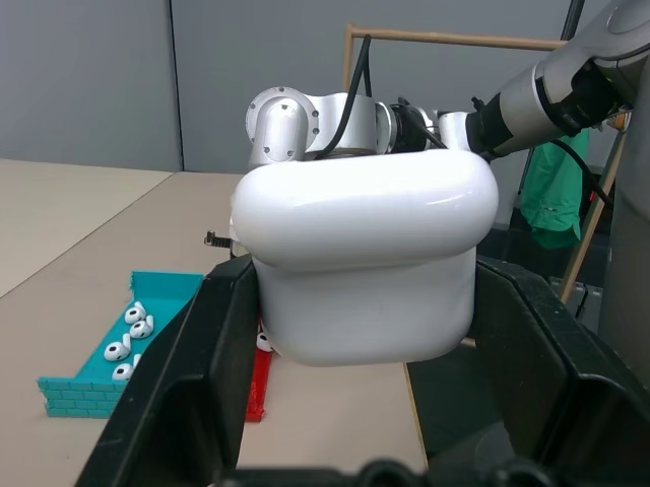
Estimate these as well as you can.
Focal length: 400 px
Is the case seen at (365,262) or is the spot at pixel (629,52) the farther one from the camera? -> The spot at pixel (629,52) is further away.
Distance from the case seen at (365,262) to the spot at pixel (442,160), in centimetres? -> Close to 2.5 centimetres.
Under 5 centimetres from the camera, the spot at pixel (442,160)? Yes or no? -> No.
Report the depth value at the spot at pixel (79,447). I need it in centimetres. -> Its depth is about 22.3 centimetres.
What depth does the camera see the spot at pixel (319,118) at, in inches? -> Approximately 13.3 inches.
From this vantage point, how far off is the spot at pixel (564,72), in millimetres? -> That's 305 millimetres.
